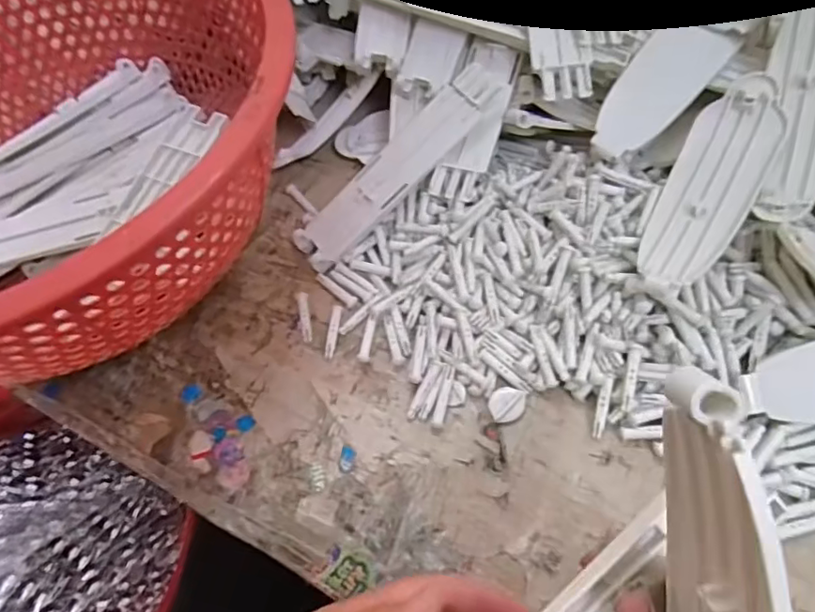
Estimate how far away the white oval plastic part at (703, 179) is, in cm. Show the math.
Endpoints: (765, 74), (667, 284)
True size ~ 13.9 cm
Size in pixels = sqrt((765 - 667)**2 + (284 - 74)**2) = 232 px
Focal length ~ 580 px
Distance = focal length * true size / size in pixels = 580 * 13.9 / 232 = 34.8 cm
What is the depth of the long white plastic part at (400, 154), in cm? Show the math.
Endpoints: (309, 261), (500, 80)
True size ~ 18.8 cm
Size in pixels = sqrt((500 - 309)**2 + (261 - 80)**2) = 263 px
Distance = focal length * true size / size in pixels = 580 * 18.8 / 263 = 41.5 cm
